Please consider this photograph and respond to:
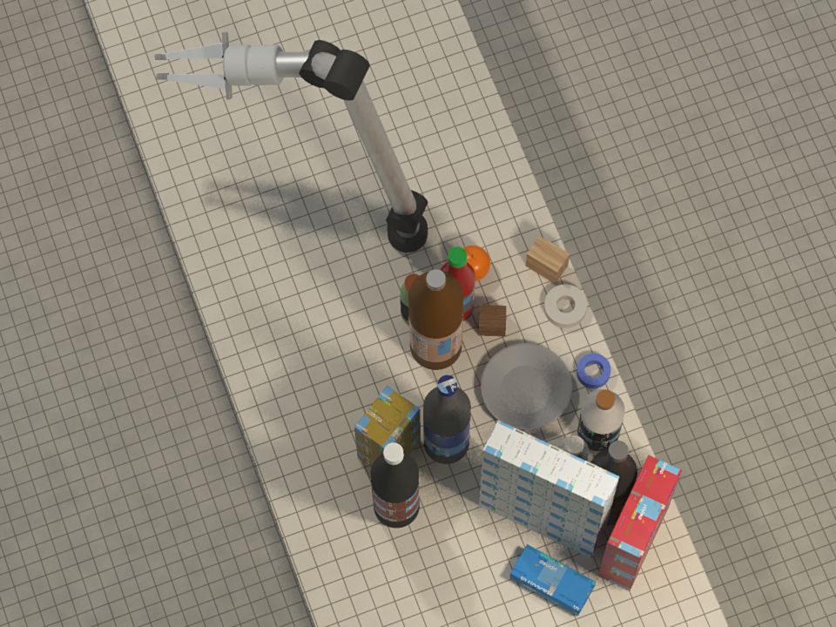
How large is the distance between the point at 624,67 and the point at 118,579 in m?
1.469

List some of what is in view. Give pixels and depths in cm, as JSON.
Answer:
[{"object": "box", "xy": [546, 488], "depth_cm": 354.5}]

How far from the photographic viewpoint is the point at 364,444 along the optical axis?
3.735 meters

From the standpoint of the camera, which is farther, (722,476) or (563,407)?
(722,476)

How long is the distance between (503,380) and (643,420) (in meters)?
0.715

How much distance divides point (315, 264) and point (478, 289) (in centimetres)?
28.1

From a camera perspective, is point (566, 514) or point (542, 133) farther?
point (542, 133)

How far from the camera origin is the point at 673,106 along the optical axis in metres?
4.760

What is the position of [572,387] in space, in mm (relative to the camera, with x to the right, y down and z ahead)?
(258, 123, 3881)

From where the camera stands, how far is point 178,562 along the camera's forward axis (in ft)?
14.546

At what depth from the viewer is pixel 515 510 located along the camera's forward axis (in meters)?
3.734

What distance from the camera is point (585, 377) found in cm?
386.7

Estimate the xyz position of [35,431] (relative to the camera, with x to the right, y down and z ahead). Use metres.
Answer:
(-0.746, 0.230, 4.527)

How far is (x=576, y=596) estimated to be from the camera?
12.214ft

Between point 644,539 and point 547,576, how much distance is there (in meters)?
0.230

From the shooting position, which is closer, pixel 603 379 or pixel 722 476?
pixel 603 379

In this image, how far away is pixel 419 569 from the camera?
3.774 meters

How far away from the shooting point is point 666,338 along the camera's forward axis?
4585 mm
